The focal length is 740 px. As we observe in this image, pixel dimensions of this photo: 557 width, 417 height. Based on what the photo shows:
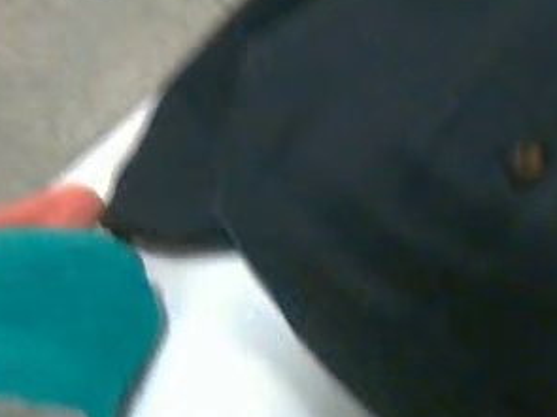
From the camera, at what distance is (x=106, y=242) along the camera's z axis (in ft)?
1.11

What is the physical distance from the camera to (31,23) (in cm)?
64.3

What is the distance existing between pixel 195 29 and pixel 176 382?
0.46 m

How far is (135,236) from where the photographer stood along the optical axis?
412 mm

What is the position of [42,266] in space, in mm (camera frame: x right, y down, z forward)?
(-95, 23, 318)

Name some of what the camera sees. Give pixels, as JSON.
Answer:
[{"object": "dark cloth", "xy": [520, 253]}]

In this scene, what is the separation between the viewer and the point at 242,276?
338 mm

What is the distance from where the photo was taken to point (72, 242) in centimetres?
33.1

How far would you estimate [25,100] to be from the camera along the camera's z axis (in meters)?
0.66

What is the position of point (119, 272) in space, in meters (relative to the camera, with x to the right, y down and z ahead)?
(-0.067, 0.027, 0.330)

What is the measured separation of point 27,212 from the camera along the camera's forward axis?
0.44m

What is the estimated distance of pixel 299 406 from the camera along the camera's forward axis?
25.6cm
